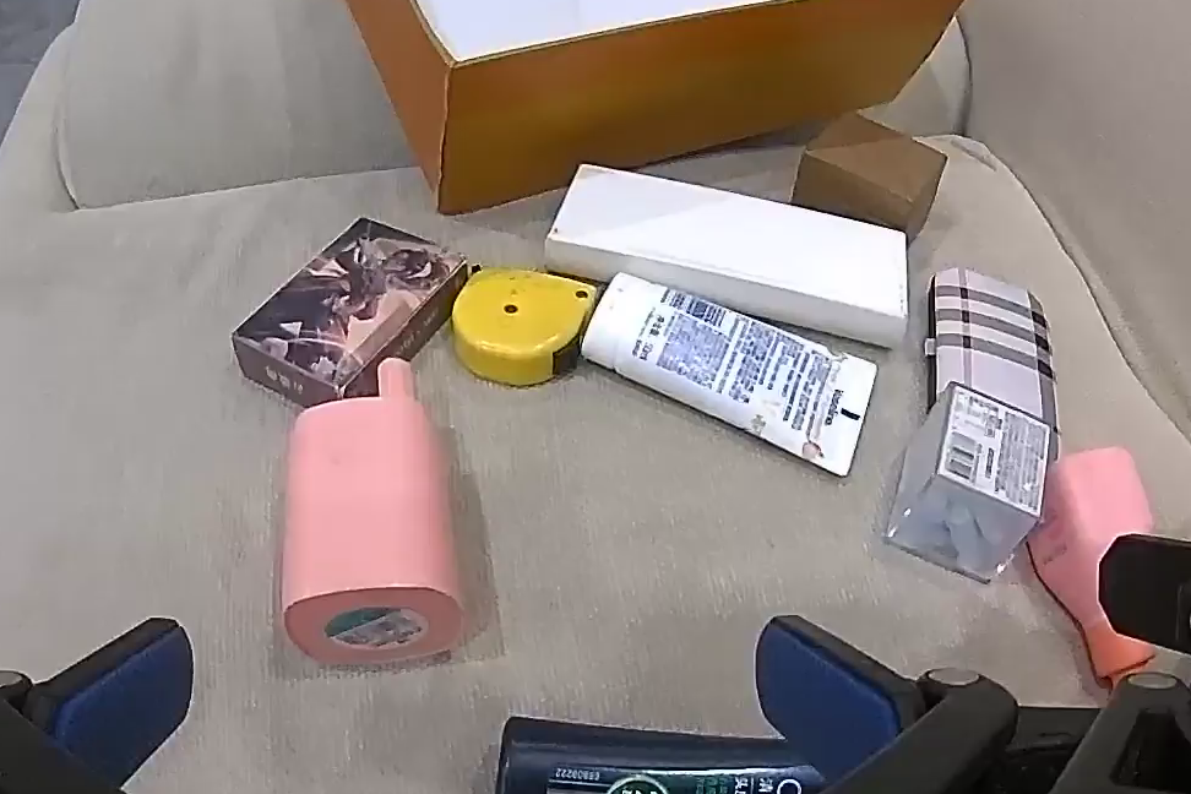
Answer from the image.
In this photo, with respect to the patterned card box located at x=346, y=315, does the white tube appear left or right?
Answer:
right
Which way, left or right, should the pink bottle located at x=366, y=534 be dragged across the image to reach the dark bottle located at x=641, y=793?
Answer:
right
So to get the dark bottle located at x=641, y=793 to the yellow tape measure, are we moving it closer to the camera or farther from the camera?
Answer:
farther
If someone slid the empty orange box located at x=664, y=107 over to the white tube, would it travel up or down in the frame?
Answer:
down
